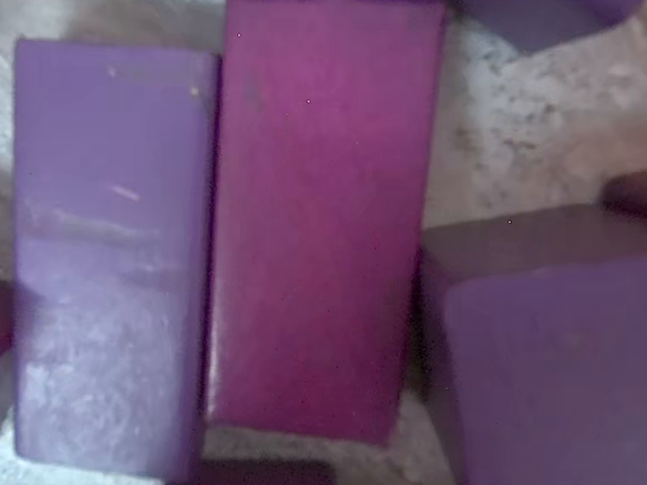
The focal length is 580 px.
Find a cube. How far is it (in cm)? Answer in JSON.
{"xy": [115, 109], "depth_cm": 8.0}
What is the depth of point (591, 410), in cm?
6.4
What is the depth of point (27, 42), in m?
0.08
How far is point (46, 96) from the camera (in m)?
0.08
